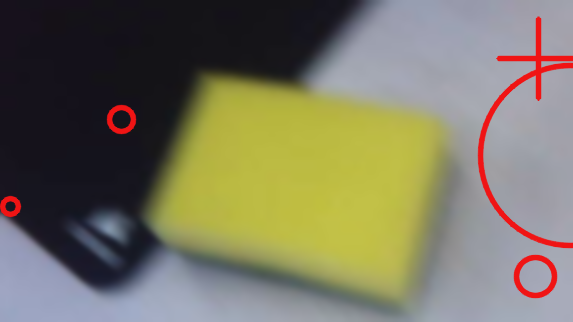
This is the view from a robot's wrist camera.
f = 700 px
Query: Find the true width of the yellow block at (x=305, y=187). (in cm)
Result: Best guess: 7.1 centimetres.
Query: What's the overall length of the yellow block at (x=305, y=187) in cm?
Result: I'd say 10.7 centimetres.
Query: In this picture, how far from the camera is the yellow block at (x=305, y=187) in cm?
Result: Roughly 25.7 centimetres.
